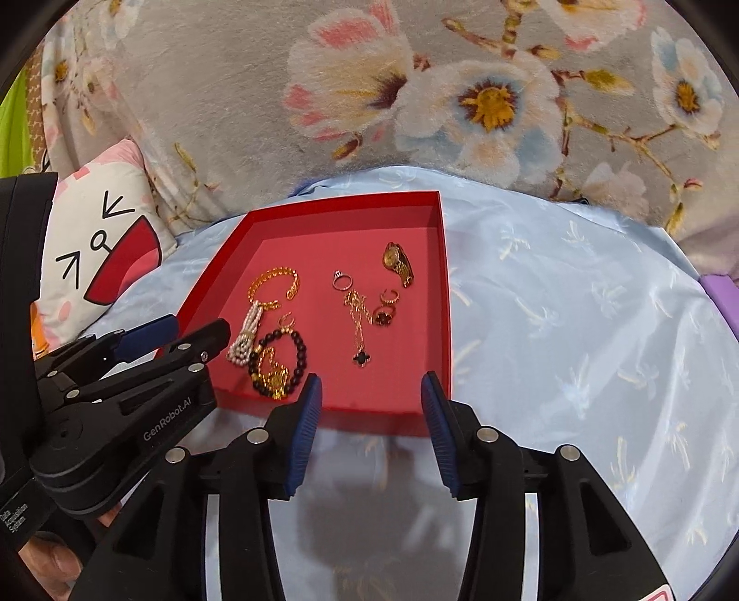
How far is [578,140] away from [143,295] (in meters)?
0.675

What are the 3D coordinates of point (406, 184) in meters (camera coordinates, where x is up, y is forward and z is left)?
(0.164, 0.345, -0.045)

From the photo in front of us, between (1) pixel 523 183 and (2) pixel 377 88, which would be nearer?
(2) pixel 377 88

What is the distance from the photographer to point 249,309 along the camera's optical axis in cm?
27.3

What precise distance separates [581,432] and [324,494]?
0.185m

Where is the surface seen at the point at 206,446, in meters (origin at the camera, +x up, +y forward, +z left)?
(-0.110, 0.184, 0.134)

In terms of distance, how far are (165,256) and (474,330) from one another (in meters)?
0.533

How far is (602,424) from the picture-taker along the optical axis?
0.488 feet

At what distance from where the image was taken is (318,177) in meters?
0.396

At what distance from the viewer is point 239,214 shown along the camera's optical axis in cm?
46.2

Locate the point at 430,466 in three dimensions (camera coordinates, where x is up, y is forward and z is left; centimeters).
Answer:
(-10.0, 16.1, -3.8)

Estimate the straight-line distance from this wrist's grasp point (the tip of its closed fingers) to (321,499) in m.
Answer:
0.094

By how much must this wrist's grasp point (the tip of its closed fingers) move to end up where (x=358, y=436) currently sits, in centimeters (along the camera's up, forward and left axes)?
(-5.0, 5.4, 1.0)

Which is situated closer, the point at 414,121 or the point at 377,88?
the point at 377,88

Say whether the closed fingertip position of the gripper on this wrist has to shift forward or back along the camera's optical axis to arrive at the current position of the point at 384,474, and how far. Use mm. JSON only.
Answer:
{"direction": "forward", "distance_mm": 33}

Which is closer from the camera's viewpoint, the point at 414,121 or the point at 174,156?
the point at 414,121

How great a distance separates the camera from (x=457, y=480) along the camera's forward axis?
0.063 meters

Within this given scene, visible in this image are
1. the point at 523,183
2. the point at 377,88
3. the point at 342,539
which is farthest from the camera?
the point at 523,183

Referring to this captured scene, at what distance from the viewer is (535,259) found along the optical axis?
10.15 inches

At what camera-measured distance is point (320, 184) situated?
0.386 m

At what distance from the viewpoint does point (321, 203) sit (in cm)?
31.9

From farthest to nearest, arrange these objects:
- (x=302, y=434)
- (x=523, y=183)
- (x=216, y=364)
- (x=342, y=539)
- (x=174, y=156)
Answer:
(x=174, y=156)
(x=523, y=183)
(x=216, y=364)
(x=342, y=539)
(x=302, y=434)

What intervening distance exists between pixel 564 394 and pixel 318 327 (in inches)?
8.53

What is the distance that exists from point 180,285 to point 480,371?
404mm

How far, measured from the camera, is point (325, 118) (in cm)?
30.9

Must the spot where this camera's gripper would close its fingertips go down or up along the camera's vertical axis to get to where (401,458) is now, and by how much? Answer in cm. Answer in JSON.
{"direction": "down", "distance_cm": 6.0}

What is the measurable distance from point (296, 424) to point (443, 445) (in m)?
0.047
